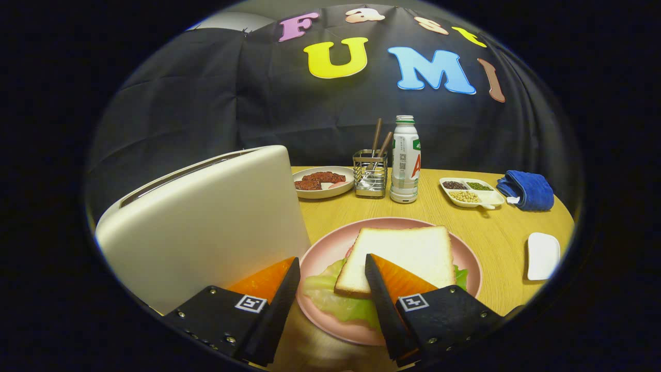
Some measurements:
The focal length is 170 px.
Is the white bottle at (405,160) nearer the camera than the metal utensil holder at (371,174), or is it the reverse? white bottle
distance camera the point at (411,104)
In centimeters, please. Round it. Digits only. 54
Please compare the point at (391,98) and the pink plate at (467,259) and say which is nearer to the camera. pink plate at (467,259)
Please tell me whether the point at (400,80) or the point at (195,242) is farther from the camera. point at (400,80)
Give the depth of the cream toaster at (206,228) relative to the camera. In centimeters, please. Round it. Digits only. 8
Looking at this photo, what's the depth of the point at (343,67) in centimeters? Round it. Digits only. 56
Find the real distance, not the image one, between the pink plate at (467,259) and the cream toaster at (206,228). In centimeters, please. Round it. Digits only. 25
